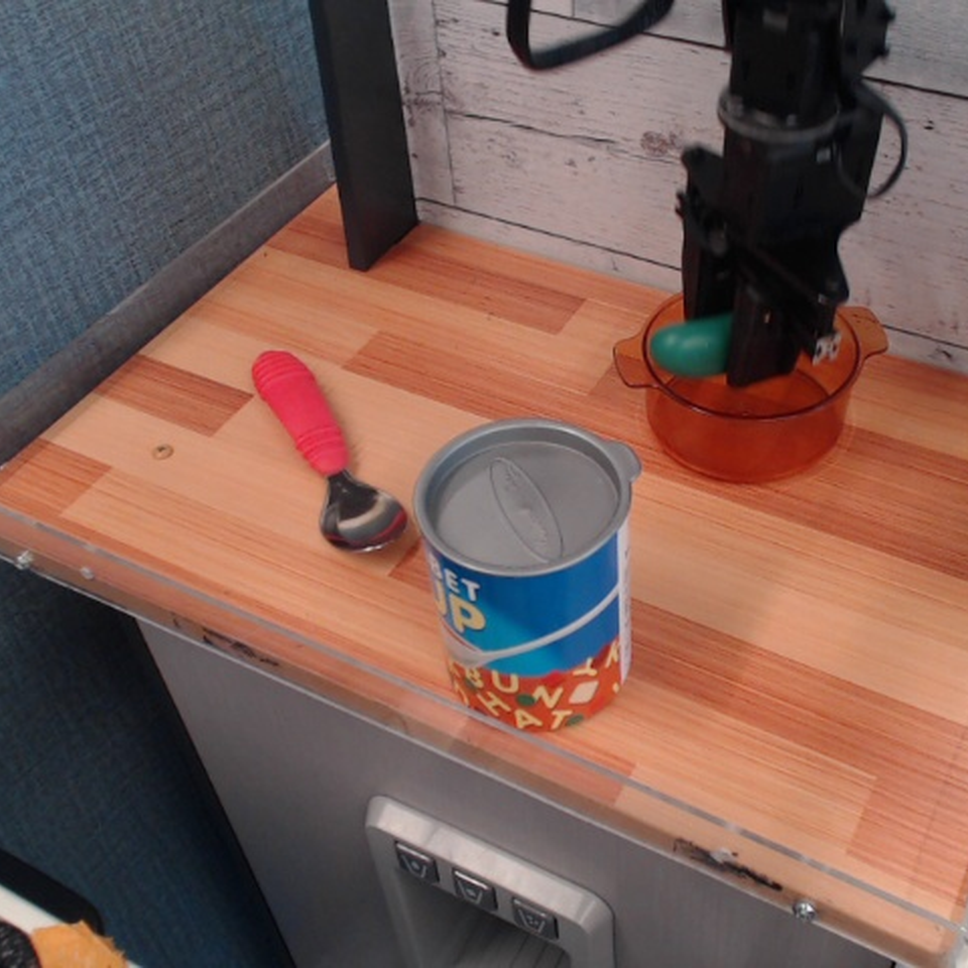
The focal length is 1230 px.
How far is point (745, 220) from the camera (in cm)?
42.9
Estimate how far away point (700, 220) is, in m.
0.46
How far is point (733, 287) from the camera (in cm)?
48.2
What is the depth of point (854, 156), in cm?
42.0
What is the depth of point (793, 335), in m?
0.43
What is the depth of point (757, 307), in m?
0.43
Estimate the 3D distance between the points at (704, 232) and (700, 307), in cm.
3.3
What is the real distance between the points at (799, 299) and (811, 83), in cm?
7.8
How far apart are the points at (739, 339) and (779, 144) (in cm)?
8.0
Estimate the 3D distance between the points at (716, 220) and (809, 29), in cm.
9.8
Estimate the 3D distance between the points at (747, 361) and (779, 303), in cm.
3.0
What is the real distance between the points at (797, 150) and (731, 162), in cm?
2.8
